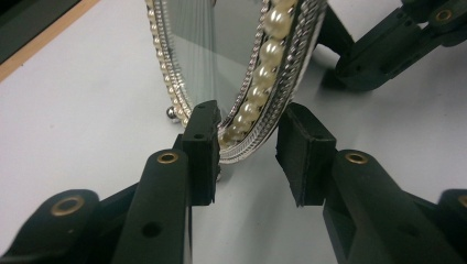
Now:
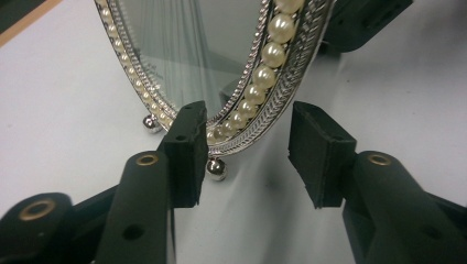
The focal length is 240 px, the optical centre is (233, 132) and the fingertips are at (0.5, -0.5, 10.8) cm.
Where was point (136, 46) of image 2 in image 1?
[170, 46]
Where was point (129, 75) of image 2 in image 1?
[161, 69]
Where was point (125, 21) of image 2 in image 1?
[165, 23]
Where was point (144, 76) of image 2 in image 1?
[173, 74]
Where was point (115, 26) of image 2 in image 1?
[156, 26]
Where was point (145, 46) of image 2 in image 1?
[177, 47]
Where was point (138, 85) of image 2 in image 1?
[166, 80]
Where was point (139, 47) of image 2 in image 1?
[172, 47]
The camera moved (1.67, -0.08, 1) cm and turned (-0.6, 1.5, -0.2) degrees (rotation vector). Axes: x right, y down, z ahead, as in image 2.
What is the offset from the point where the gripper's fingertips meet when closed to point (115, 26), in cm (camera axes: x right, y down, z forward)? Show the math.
Match in image 1: (156, 26)
Lens distortion: small
Without the rotation = (156, 26) rotated by (0.6, -1.5, 0.2) degrees = (149, 22)
Shift in x = 149 - 115 = 34 px
Pixels from centre = 149 - 233 = -84 px
Depth = (focal length * move right - pixels from centre * move ahead) / shift = (240 * 1.67 - (-84) * 1) / 34 = (400.8 - (-84)) / 34 = 484.8 / 34 = 14.3 cm
Right of the camera = (x - centre x) * depth / focal length = (115 - 233) * 14.3 / 240 = -7.0 cm
Down from the camera = (y - centre y) * depth / focal length = (26 - 132) * 14.3 / 240 = -6.3 cm
From the fingertips = (right, down, depth) - fingertips = (-7.0, -6.3, 14.3) - (0.5, -0.5, 10.8) = (-7.5, -5.8, 3.5) cm
Would closing now pinch that exact spot? no
